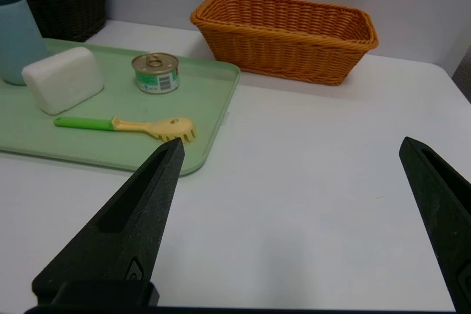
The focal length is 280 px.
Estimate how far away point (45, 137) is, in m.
0.329
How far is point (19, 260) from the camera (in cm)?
22.7
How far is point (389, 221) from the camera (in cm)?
28.7
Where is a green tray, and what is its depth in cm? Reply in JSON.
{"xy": [22, 132], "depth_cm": 33.2}
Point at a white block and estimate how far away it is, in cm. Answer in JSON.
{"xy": [63, 80], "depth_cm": 35.2}
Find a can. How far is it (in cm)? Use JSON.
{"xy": [154, 64], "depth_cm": 41.0}
